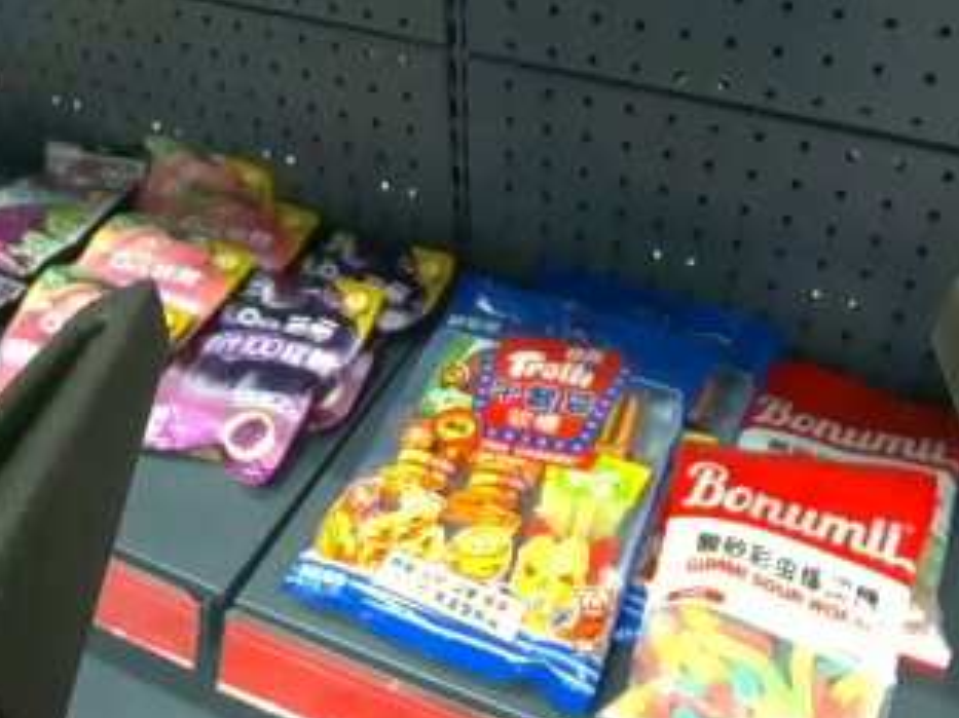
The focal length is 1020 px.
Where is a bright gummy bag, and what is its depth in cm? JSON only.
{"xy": [535, 491], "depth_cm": 52.0}
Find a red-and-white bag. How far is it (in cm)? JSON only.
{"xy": [797, 602], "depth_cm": 47.2}
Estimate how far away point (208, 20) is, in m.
0.673
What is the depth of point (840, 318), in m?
0.613
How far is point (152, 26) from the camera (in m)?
0.697
